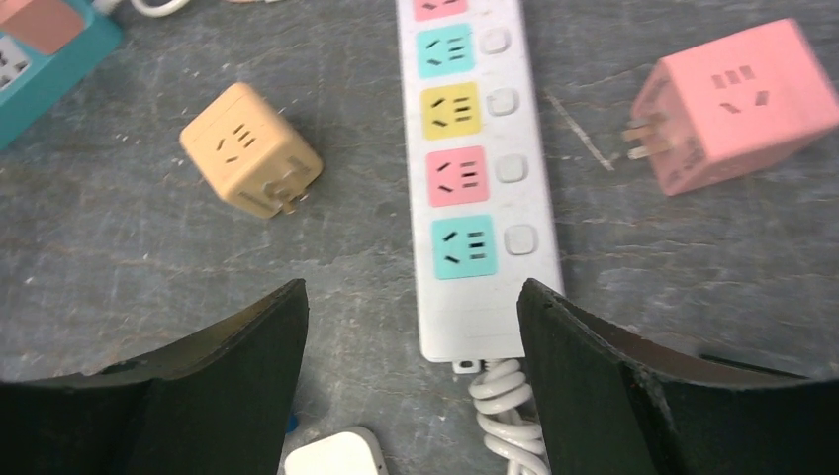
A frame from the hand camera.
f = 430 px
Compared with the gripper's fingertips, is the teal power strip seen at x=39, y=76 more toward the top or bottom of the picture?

Top.

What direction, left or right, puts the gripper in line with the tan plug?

Left.

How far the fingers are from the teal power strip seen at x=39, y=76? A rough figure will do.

39 cm.

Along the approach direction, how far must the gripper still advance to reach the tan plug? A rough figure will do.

11 cm.

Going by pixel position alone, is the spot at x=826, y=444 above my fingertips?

No.

